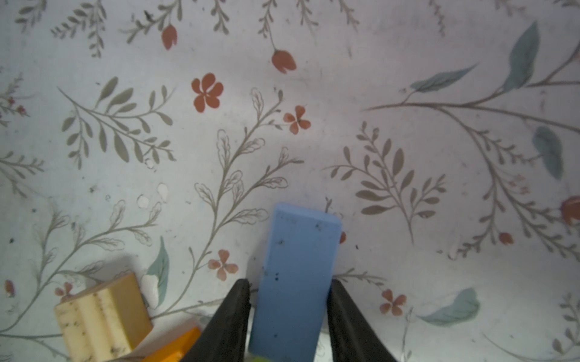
[INFO] the flat blue block near (298, 269) depth from viewpoint (millimetres): 83
[INFO] point (105, 98) depth from viewpoint (millimetres): 102
[INFO] point (424, 189) depth from viewpoint (millimetres): 93
[INFO] point (274, 138) depth from viewpoint (millimetres): 97
[INFO] point (521, 110) depth from viewpoint (millimetres): 89
[INFO] point (383, 102) depth from viewpoint (millimetres): 93
